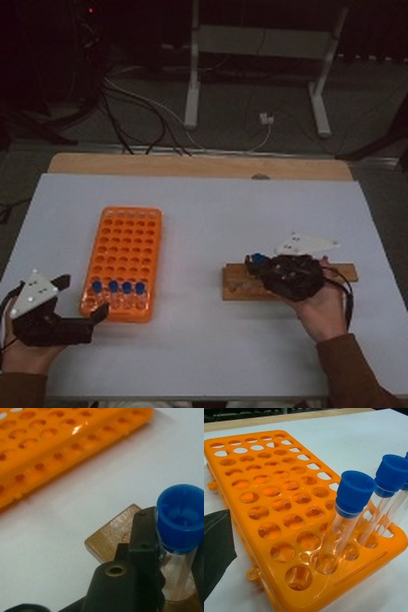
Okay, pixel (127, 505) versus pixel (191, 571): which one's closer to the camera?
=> pixel (191, 571)
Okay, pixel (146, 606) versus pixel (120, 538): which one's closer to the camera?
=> pixel (146, 606)
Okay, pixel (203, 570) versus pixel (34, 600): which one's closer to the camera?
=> pixel (203, 570)
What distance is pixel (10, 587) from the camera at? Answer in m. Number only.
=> 0.226
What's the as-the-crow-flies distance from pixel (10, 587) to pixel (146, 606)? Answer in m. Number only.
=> 0.174
